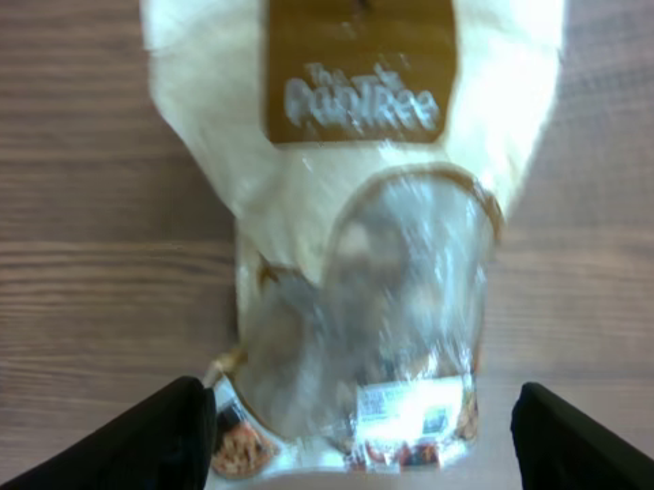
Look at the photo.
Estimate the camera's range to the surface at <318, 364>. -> Looks like 7.0 in.
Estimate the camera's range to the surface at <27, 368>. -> Looks like 10.0 in.
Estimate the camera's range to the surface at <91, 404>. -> Looks like 10.2 in.
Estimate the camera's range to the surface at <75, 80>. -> Looks like 7.7 in.
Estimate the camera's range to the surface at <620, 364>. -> Looks like 8.4 in.
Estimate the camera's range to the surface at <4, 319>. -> Looks like 9.6 in.
